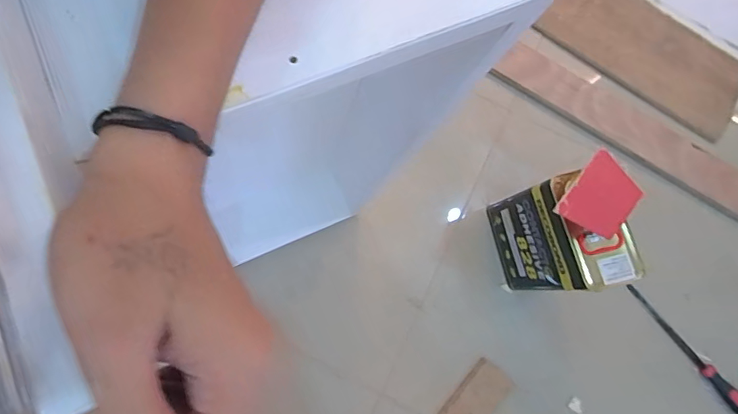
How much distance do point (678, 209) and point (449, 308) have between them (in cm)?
49.2

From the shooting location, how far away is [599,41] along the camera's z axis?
1036 mm

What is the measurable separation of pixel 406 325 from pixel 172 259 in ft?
2.490

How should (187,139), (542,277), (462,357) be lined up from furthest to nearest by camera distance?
(462,357)
(542,277)
(187,139)

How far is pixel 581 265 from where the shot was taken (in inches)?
26.29

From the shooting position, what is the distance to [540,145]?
983mm

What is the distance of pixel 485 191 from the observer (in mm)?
929

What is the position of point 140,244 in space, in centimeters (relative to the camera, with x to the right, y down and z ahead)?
(-7.2, 1.2, 13.9)

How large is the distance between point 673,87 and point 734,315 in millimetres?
449

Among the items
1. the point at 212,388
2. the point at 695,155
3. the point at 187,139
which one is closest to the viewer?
the point at 212,388

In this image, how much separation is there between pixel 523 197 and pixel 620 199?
13.6 cm

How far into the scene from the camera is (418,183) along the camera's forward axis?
0.905m

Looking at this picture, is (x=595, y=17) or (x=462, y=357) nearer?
(x=462, y=357)

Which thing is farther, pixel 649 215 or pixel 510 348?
pixel 649 215

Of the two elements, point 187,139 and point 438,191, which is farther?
point 438,191

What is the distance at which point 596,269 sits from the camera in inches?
26.38

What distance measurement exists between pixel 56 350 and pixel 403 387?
0.767 m

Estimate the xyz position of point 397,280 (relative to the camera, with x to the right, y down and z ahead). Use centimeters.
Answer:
(4.8, 13.6, 88.1)

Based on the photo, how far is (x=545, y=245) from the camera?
0.741 meters

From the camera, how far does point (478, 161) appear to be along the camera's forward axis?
93.0cm

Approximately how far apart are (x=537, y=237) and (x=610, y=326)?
0.290 metres

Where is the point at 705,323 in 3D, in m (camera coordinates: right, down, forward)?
(0.627, 0.218, 0.957)

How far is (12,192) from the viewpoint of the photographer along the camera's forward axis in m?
0.145
